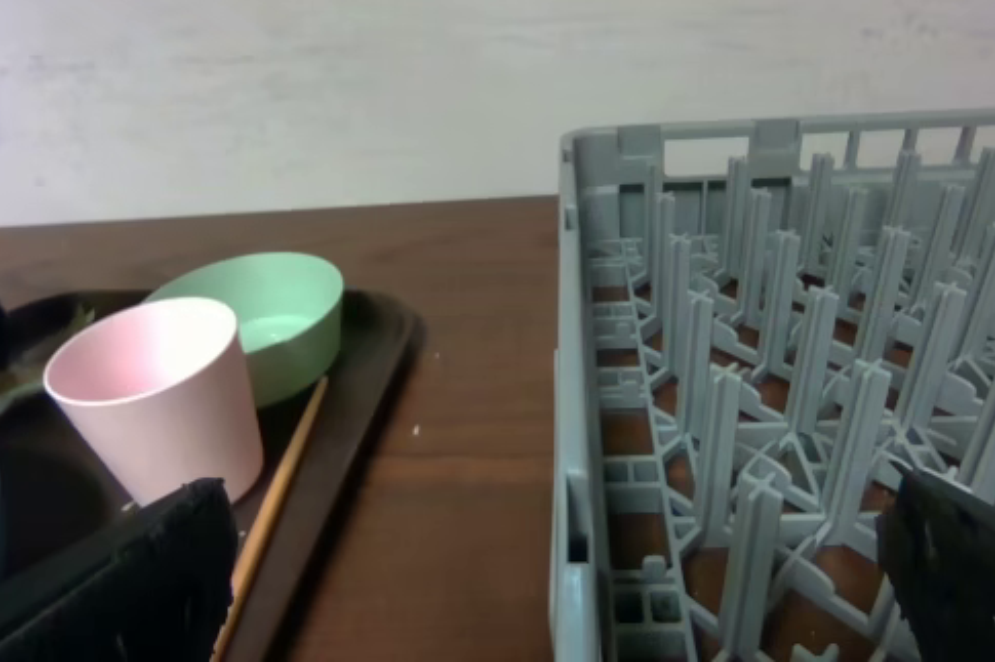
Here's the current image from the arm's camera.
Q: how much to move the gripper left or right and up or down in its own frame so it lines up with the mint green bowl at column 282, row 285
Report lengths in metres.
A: 0.176 m left, 0.107 m down
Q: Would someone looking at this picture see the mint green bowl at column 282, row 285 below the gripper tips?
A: no
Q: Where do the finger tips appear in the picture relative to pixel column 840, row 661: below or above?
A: above
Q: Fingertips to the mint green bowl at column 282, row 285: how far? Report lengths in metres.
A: about 0.383 m
